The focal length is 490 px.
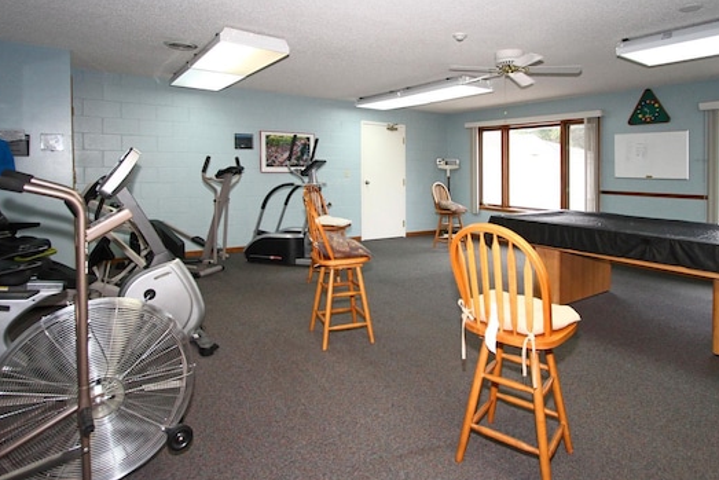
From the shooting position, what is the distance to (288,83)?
6.70m

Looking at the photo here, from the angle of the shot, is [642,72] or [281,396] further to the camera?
[642,72]

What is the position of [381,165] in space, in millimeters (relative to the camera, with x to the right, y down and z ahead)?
(401, -1328, 8816)

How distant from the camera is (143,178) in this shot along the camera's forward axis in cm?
658

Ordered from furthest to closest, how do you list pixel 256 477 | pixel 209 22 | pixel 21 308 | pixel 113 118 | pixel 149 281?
pixel 113 118
pixel 209 22
pixel 149 281
pixel 21 308
pixel 256 477

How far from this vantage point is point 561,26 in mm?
4000

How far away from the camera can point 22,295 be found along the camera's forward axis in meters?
2.46

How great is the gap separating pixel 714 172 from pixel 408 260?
3.97 m

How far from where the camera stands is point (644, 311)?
13.9 feet

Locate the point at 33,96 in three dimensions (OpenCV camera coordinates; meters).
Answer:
(-3.10, -1.36, 4.80)

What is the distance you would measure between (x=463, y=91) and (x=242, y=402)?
4.92 m

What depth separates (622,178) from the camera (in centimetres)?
699

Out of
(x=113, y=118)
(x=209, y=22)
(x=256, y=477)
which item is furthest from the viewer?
(x=113, y=118)

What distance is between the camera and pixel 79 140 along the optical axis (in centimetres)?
611

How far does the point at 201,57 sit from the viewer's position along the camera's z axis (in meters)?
4.70

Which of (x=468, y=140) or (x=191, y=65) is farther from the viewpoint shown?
(x=468, y=140)

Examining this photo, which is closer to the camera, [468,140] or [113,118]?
[113,118]

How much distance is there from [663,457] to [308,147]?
6.68 metres

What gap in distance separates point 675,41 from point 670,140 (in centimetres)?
312

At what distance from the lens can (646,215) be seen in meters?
6.76

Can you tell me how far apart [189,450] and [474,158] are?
25.7 feet

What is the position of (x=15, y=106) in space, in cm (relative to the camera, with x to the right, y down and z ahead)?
(-321, -124, 472)

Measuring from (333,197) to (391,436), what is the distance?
6.22m
